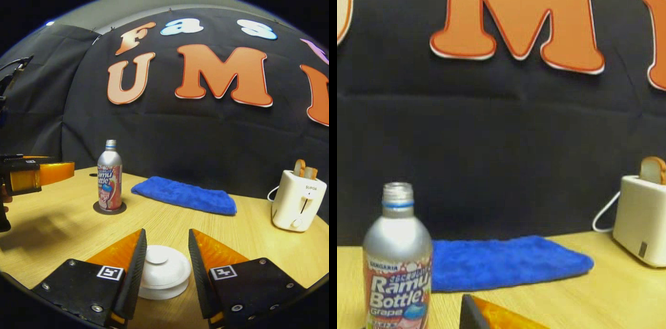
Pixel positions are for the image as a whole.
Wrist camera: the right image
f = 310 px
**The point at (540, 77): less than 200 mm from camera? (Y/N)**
N

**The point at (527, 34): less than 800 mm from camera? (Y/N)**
Y

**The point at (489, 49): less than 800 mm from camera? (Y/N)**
Y

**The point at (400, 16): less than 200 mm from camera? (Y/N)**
N

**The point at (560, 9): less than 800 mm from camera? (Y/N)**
Y

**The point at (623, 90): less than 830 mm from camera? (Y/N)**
Y

